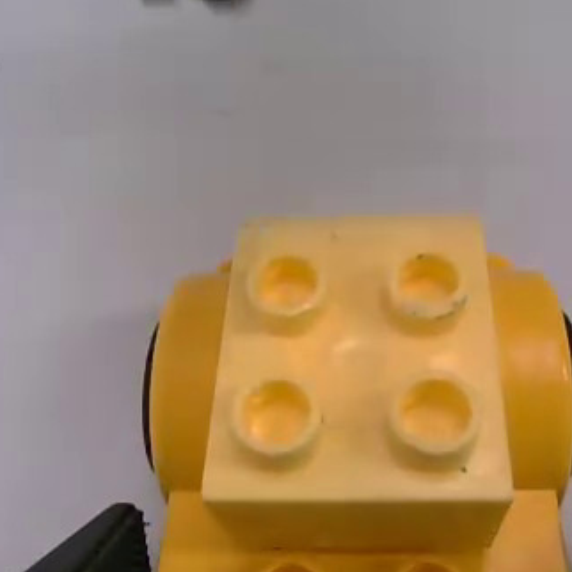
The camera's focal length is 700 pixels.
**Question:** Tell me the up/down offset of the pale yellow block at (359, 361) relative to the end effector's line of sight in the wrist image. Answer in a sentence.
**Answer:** In the end effector frame, the vertical misalignment between the approach axis and the pale yellow block at (359, 361) is 2.9 centimetres up.

